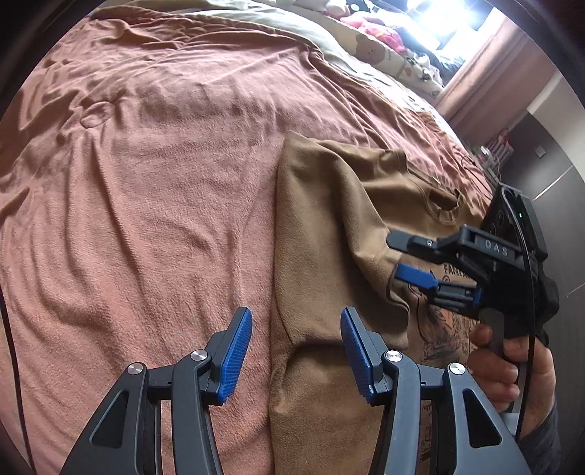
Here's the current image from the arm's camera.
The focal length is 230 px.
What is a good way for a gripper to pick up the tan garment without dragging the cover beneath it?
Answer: Pinch a raised fold, then lift gently.
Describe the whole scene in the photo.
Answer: A tan garment lies partly folded on a wrinkled pinkish-brown cover, with some patterned fabric beside it. Blue-tipped gripper fingers reach in from the bottom, and a hand at the right holds another black gripper with blue tips. Bright light and some colourful items appear in the background at the top.
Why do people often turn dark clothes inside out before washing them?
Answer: It helps protect the outer surface from fading and wear.
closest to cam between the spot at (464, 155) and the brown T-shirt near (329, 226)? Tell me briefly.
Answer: The brown T-shirt near (329, 226) sits closer.
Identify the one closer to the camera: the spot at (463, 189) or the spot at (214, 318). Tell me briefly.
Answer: It looks like the spot at (214, 318) is nearer.
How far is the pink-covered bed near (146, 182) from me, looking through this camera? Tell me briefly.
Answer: About 16.0 cm.
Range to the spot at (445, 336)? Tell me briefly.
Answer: The depth is 20.2 cm.
